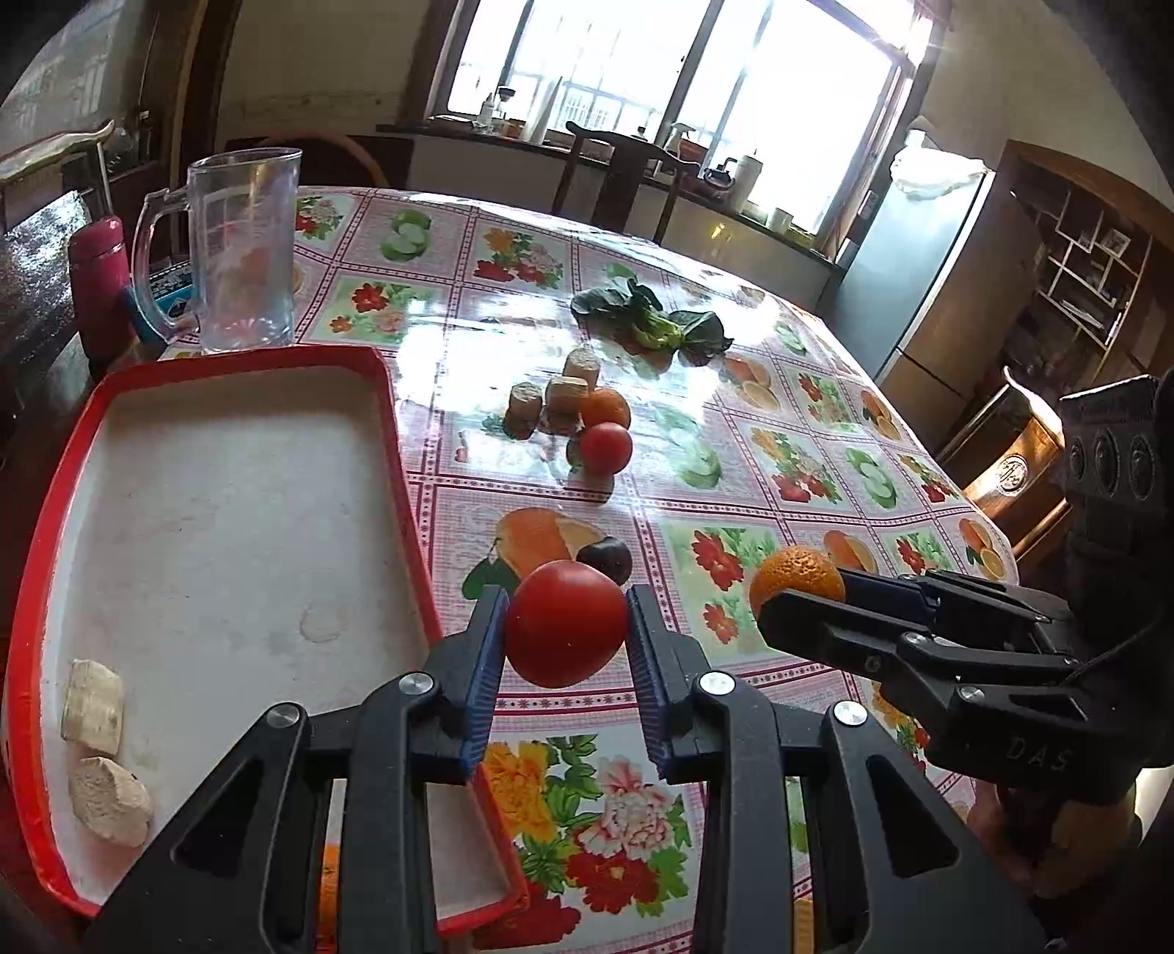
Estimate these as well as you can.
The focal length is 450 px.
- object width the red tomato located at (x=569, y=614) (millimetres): 29
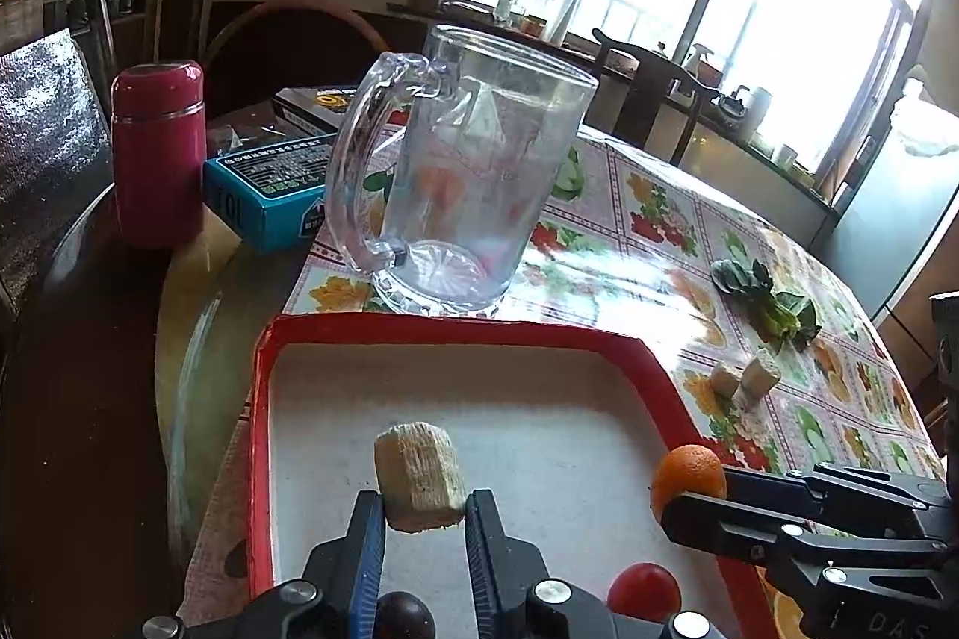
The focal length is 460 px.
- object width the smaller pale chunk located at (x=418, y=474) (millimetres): 22
